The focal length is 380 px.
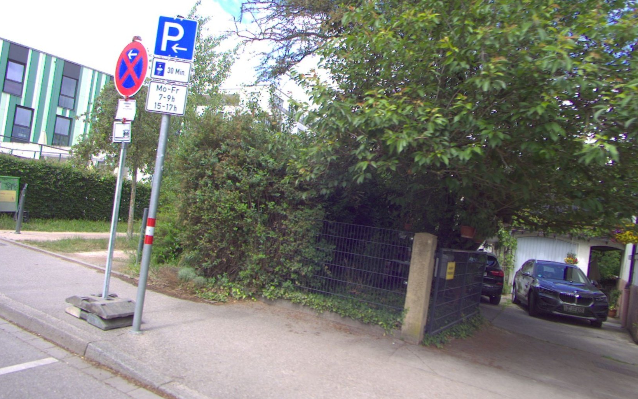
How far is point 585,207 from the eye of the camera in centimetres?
398

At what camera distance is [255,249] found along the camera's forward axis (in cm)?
608

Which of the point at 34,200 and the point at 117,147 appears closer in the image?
the point at 117,147

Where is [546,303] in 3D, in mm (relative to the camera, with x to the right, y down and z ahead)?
(6094, 2681, 9827)

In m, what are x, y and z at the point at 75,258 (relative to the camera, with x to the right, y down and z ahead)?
(-4.83, 1.13, 7.87)

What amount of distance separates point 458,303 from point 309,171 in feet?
11.8

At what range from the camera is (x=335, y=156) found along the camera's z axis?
5325 millimetres

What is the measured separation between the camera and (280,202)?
6275 mm

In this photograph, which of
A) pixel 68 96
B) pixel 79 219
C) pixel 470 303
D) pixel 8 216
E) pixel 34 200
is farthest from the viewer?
pixel 68 96

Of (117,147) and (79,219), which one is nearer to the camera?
(117,147)

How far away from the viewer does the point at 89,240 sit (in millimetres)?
9898

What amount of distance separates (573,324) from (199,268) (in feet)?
31.3

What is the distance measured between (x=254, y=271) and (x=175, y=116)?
280 cm

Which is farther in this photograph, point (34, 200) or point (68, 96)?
point (68, 96)

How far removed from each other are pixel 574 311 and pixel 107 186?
15.5 meters

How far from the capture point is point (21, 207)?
1202 centimetres

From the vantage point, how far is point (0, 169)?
37.6ft

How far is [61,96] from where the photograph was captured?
119ft

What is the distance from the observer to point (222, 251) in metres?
6.79

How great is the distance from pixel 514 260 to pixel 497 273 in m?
5.13

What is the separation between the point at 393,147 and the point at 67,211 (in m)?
13.3

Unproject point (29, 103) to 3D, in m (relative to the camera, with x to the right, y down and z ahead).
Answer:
(-23.25, -7.39, 32.64)

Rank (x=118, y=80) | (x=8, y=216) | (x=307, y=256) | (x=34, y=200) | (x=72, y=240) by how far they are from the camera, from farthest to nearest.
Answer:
(x=34, y=200)
(x=8, y=216)
(x=72, y=240)
(x=307, y=256)
(x=118, y=80)
